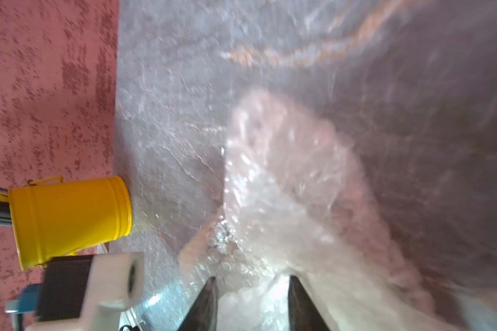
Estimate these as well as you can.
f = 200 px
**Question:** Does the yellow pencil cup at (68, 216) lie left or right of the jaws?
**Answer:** The answer is left.

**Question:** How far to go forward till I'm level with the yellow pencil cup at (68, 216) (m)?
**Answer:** Close to 0.15 metres.

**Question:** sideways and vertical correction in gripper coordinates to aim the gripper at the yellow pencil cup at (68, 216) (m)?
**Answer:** Shift 0.23 metres left and 0.07 metres down.

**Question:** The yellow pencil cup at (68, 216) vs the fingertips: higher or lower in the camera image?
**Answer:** The yellow pencil cup at (68, 216) is higher in the camera image.

